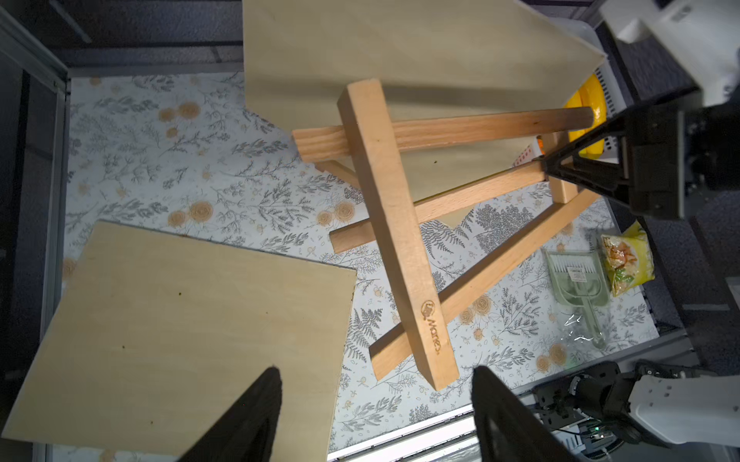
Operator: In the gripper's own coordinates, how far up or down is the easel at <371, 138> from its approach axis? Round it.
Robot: up: 6 centimeters
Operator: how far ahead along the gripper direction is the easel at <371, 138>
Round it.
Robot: 9 centimeters
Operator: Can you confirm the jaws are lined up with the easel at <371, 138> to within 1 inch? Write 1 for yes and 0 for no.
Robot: 0
